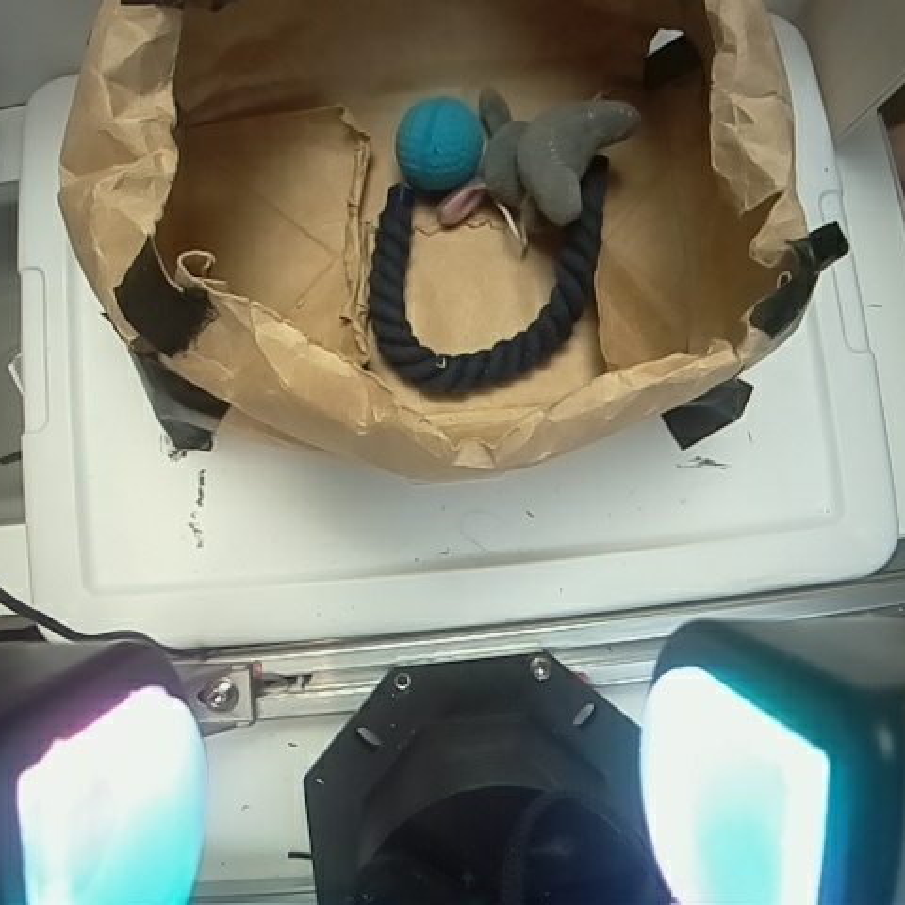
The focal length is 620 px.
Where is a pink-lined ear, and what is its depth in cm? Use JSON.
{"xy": [464, 198], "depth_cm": 29.0}
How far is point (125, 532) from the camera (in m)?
0.295
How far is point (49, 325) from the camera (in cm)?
30.4
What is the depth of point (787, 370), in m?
0.291
